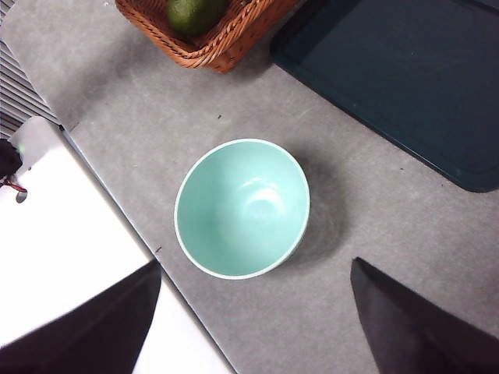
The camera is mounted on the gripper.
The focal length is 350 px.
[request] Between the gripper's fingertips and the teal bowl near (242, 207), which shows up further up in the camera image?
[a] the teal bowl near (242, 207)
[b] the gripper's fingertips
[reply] [a]
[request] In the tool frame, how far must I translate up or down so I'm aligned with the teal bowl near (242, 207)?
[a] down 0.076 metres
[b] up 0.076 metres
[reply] [a]
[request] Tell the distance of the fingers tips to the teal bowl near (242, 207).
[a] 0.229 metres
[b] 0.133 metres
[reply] [a]
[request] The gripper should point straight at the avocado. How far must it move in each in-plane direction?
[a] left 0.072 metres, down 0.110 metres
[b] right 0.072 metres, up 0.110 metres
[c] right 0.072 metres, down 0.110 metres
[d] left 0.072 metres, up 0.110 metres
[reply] [d]
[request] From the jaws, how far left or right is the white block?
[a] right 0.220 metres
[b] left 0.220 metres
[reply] [b]
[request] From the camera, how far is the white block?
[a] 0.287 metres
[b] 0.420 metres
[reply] [b]
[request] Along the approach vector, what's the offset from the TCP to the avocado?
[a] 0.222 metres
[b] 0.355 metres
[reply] [b]
